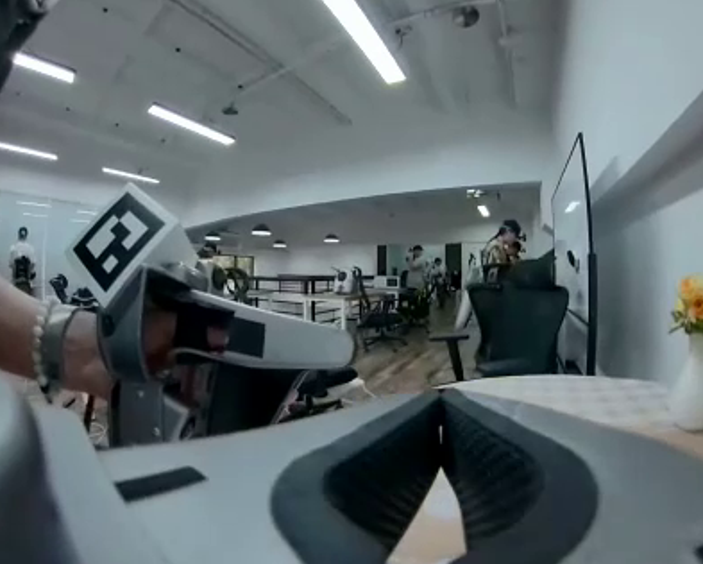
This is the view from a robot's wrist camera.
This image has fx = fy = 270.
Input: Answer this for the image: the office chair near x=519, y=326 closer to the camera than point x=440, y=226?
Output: Yes
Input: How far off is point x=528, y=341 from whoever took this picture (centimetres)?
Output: 111.9 cm
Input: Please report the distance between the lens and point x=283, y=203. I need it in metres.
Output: 4.322 m
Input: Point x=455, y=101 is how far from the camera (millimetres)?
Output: 2641 mm
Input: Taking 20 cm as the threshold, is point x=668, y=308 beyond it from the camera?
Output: Yes
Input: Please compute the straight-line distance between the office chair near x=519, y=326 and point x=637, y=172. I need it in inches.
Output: 37.2 in
